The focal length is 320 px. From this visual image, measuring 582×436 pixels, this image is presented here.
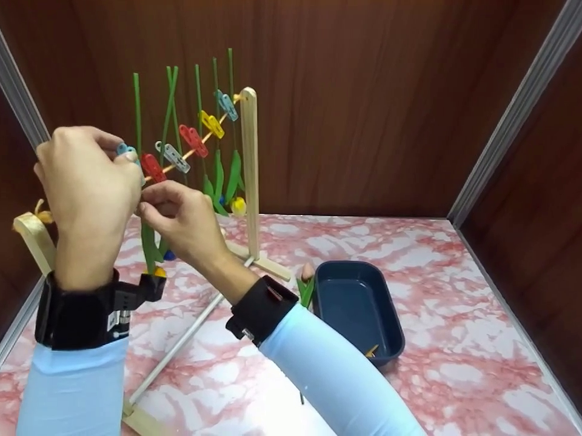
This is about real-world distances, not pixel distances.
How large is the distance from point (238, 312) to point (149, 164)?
21.3 centimetres

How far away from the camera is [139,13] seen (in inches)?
24.94

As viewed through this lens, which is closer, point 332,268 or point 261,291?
point 261,291

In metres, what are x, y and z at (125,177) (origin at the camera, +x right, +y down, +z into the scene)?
(-0.151, -0.037, 0.284)

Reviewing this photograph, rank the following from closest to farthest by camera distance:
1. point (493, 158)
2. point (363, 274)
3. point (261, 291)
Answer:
point (261, 291) < point (363, 274) < point (493, 158)

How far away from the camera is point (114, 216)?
0.872 feet

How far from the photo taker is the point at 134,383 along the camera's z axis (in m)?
0.599

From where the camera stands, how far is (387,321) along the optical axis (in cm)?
72.4

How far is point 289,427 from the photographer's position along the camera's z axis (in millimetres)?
571

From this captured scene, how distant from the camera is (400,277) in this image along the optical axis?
851 millimetres

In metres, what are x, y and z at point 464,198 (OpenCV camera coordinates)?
(0.532, -0.061, 1.012)

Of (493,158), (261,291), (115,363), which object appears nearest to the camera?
(115,363)

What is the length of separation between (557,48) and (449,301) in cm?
60.9

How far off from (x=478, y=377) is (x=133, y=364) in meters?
0.701

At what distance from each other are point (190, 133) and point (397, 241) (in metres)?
0.710

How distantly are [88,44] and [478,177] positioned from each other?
41.34 inches

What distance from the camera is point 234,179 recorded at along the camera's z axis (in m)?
0.611

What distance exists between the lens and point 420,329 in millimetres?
742

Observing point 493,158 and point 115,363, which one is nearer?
point 115,363

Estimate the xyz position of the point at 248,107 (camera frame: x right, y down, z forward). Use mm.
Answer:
(-72, -185, 535)

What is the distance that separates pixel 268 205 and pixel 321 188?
176 millimetres

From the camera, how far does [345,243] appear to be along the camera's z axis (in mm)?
931
